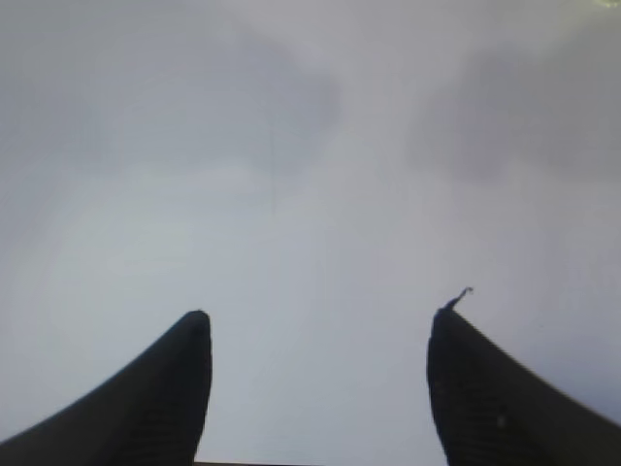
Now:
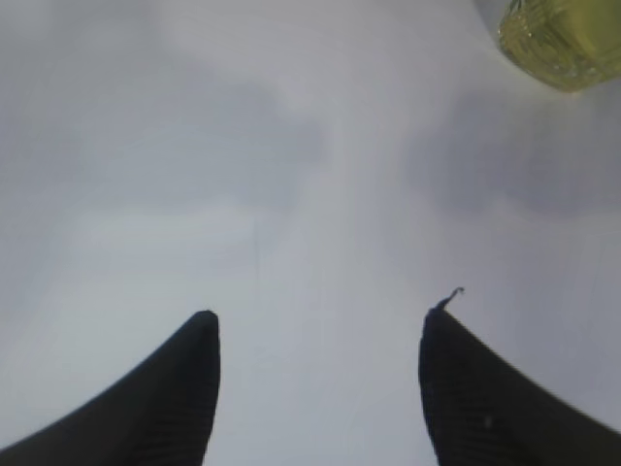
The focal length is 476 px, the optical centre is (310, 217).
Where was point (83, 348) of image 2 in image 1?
[99, 272]
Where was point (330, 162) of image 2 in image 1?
[352, 79]
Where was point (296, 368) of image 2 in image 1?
[314, 295]
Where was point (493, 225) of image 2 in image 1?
[526, 149]
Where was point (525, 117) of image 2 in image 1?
[568, 29]
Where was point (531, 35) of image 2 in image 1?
out of view
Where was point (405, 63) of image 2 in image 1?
out of view
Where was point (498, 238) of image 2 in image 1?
[530, 163]
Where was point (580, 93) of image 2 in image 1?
out of view
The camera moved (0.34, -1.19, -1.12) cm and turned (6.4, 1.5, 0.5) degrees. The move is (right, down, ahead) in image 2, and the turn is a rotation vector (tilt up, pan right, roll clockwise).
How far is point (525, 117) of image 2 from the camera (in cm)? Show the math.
Match in image 1: (568, 29)
Lens distortion: small
With the camera's turn undone = (568, 29) rotated by (-6.4, -1.5, -0.5) degrees = (542, 88)
Shift in y = 88 - 117 = -29 px
Pixels from centre = 88 - 217 = -129 px
Depth = (focal length * move down - pixels from centre * move ahead) / shift = (476 * (-1.19) - (-129) * (-1.12)) / (-29) = (-566.44 - 144.48) / (-29) = -710.92 / (-29) = 24.5 cm
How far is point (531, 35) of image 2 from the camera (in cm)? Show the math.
Match in image 1: out of view, so can't triangulate
Estimated depth ≈ 22.8 cm
